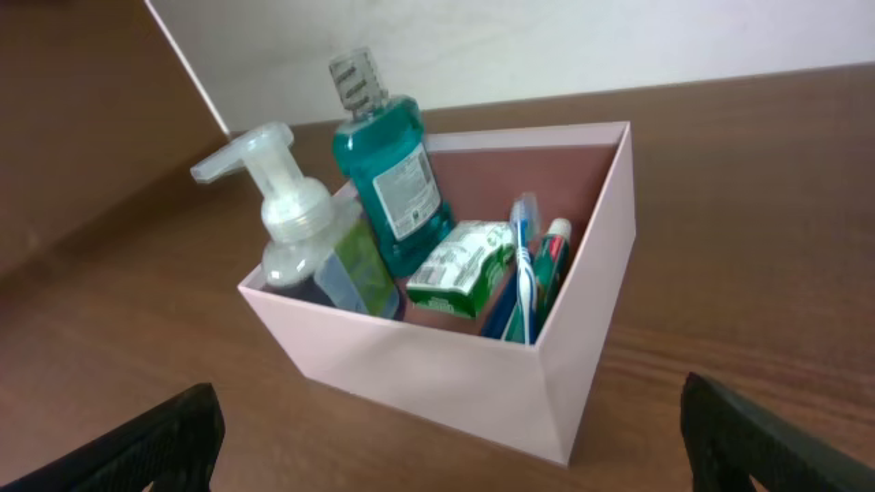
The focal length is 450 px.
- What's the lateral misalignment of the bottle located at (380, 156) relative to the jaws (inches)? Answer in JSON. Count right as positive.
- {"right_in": -1.6}
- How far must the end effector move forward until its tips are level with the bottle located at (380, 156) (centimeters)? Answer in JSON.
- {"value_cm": 24.6}
